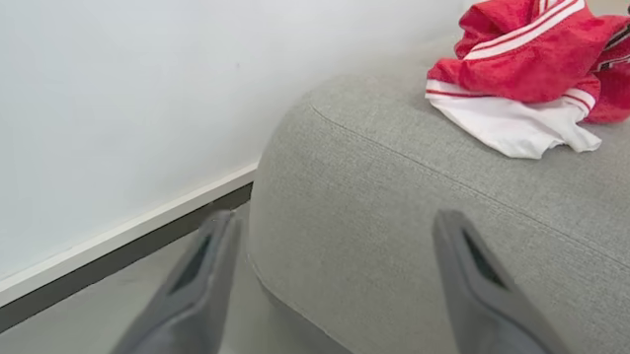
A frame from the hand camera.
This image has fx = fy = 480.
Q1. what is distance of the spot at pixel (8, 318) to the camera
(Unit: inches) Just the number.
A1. 23.2

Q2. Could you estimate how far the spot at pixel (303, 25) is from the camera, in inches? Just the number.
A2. 30.9

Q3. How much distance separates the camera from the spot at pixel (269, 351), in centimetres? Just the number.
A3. 62.6

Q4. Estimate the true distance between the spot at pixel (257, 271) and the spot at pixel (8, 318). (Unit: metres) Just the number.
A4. 0.315

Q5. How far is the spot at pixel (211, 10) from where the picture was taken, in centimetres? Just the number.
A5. 63.0

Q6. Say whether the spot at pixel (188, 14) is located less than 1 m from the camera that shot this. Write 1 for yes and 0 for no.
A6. 1

